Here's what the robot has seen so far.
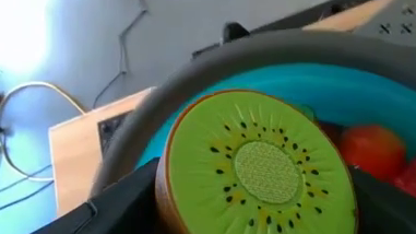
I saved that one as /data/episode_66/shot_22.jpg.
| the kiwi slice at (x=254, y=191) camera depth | 7.8 cm. |
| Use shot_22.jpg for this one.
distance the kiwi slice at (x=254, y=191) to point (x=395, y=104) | 9.8 cm. |
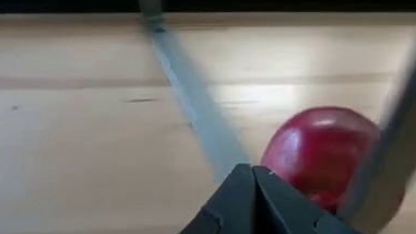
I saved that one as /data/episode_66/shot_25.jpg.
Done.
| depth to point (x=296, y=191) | 8.2 cm. |
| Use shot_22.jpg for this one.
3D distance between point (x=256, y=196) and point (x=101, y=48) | 168.4 cm. |
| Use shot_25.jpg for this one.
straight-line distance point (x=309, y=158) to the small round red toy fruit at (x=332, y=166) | 0.7 cm. |
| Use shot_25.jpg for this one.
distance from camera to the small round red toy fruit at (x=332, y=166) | 10.9 cm. |
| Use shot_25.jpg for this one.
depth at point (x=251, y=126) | 17.5 cm. |
